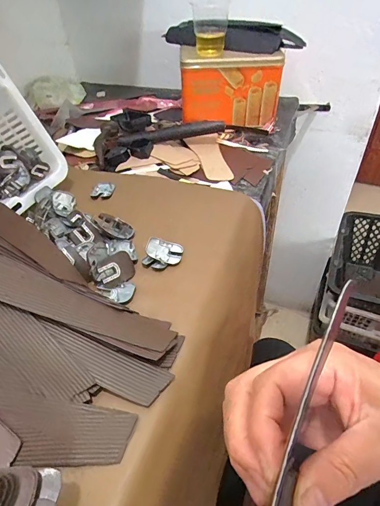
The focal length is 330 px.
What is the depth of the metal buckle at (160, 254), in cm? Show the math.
Edges: (145, 250), (181, 260)
True size ≈ 4.1 cm
Size in pixels = √((181 − 145)² + (260 − 250)²) = 37 px
Distance = focal length × true size ÷ size in pixels = 330 × 4.1 ÷ 37 = 36.6 cm
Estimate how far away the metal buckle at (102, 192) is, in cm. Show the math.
Edges: (91, 191), (114, 191)
True size ≈ 3.2 cm
Size in pixels = 114 − 91 = 23 px
Distance = focal length × true size ÷ size in pixels = 330 × 3.2 ÷ 23 = 45.9 cm
